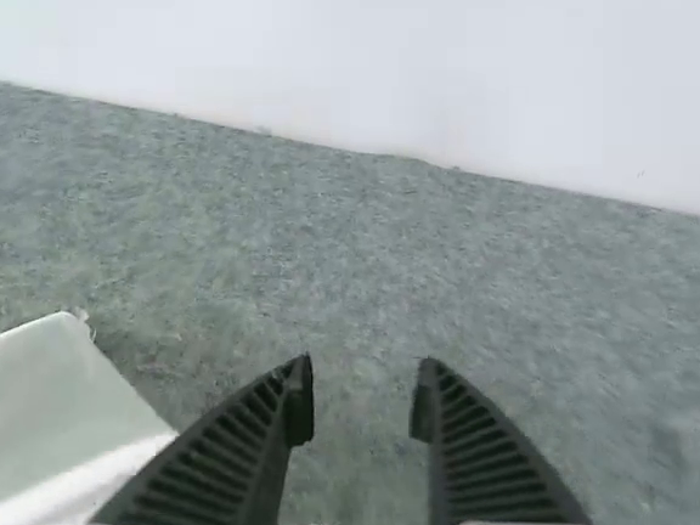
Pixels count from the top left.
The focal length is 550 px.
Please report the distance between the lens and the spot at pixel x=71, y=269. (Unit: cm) 31.9 centimeters.
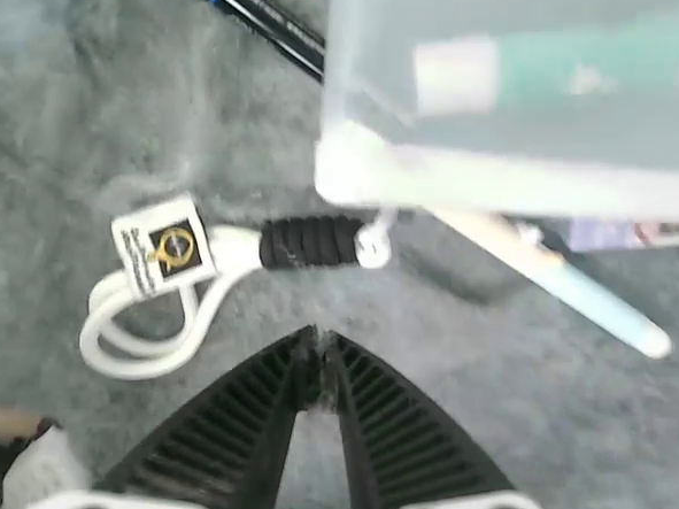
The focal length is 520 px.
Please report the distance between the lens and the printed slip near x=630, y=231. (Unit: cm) 16.3 centimeters.
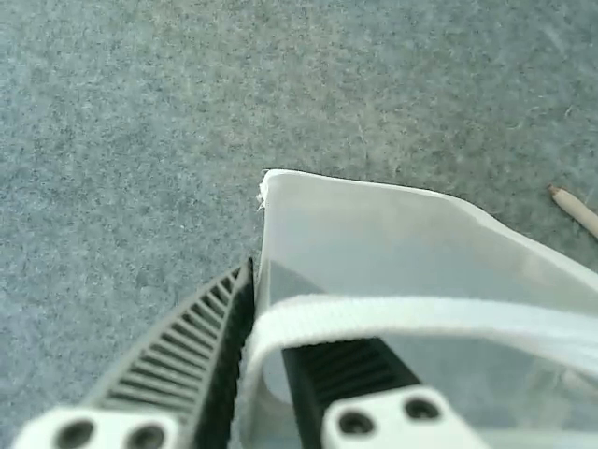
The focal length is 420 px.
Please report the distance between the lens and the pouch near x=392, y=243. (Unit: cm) 25.5 centimeters.
